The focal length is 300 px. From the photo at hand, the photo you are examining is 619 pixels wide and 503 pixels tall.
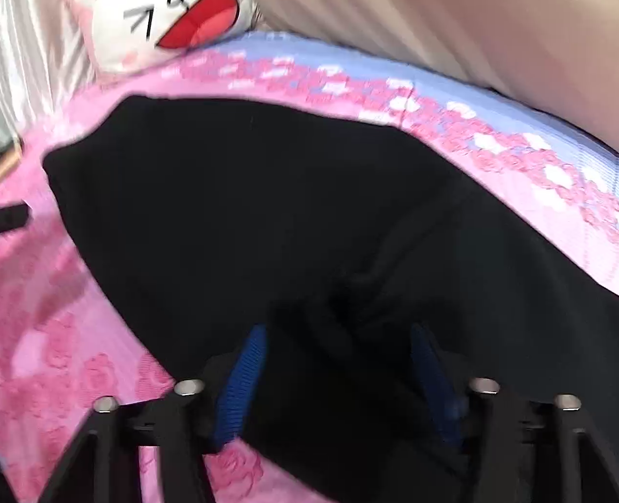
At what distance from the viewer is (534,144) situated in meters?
0.270

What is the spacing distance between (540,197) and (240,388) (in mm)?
284

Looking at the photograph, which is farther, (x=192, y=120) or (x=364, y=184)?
(x=192, y=120)

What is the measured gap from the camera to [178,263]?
0.171m

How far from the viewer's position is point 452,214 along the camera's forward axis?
0.161 metres

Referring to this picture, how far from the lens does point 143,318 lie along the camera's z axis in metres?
0.155

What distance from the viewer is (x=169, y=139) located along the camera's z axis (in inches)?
9.55

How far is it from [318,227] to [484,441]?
13.9 centimetres

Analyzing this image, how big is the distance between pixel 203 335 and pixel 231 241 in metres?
0.057

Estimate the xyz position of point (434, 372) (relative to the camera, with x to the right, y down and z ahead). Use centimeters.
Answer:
(3.9, 3.9, 8.4)

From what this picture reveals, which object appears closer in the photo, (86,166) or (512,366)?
(512,366)

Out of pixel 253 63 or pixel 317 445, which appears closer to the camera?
pixel 317 445

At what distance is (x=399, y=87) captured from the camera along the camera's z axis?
341mm

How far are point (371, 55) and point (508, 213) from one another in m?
0.403

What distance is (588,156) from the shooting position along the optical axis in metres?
0.255

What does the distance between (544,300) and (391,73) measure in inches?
14.91

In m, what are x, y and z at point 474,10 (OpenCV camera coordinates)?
(0.185, -0.287, 0.230)

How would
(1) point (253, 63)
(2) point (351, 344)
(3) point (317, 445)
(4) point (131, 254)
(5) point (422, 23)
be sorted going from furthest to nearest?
(1) point (253, 63) > (5) point (422, 23) > (4) point (131, 254) > (2) point (351, 344) > (3) point (317, 445)

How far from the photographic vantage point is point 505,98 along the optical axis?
0.327m

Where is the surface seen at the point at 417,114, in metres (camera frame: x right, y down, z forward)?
(0.117, -0.152, 0.296)

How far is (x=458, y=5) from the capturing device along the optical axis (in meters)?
0.240

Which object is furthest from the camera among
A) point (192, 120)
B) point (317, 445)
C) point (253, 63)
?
point (253, 63)

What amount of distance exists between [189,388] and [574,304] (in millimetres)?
200
